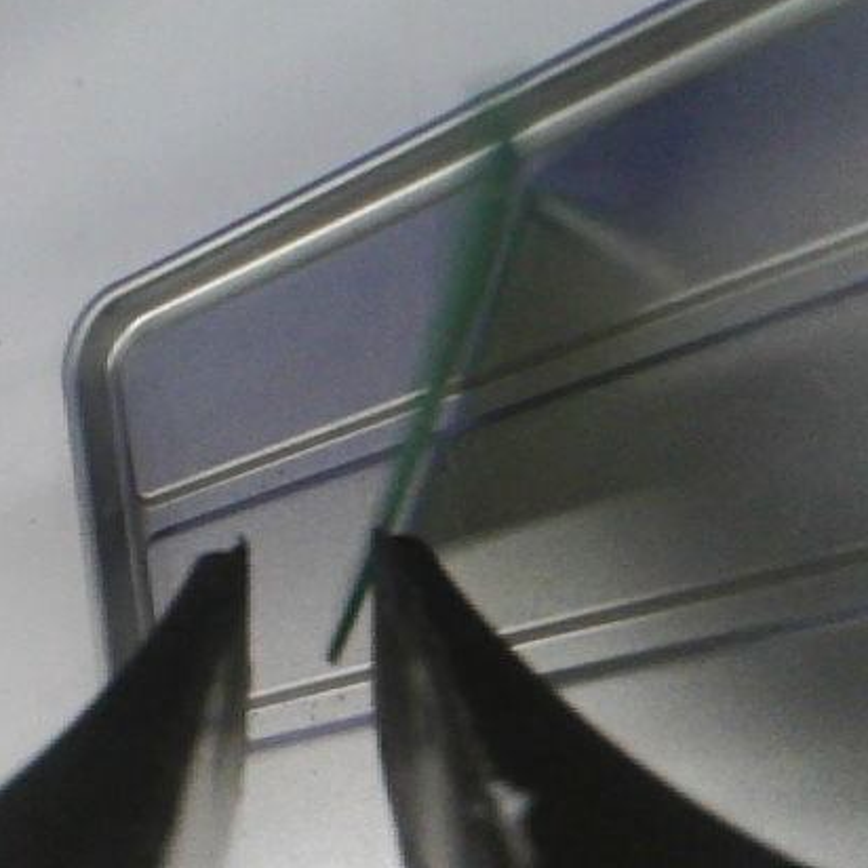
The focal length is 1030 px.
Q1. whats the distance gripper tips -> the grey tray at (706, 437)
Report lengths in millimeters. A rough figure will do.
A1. around 80 millimeters

